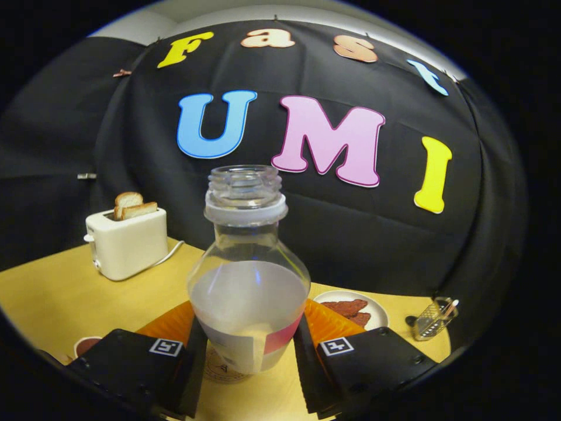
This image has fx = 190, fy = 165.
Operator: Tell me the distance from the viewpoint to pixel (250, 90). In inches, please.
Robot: 21.1
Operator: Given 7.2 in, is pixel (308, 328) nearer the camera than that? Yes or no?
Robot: yes
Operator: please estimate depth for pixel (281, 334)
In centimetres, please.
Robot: 7.7
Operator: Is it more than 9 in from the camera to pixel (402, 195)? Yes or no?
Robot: yes
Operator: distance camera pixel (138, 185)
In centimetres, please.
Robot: 64.8
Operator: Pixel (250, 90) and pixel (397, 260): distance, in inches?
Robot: 32.8
